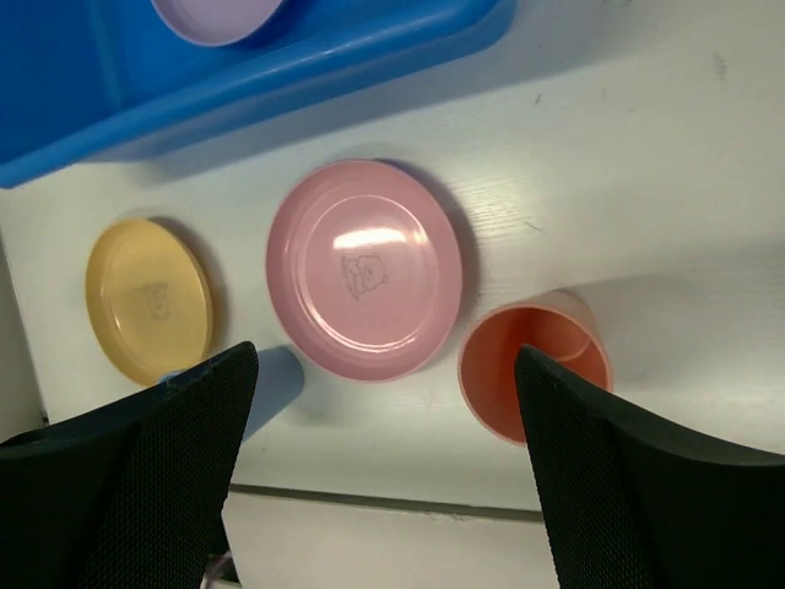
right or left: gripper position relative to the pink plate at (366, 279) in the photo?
right
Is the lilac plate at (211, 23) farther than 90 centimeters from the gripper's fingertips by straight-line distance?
no
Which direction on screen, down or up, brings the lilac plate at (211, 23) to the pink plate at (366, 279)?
down
